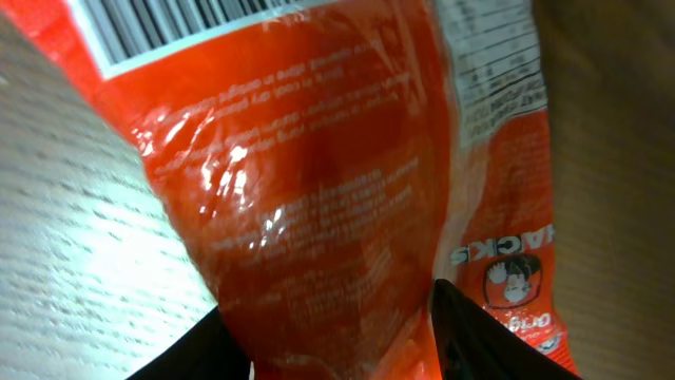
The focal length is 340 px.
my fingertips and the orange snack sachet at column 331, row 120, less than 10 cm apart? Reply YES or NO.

YES

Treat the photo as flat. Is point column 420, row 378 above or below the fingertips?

below

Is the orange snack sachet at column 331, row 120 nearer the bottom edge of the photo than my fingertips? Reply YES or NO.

NO

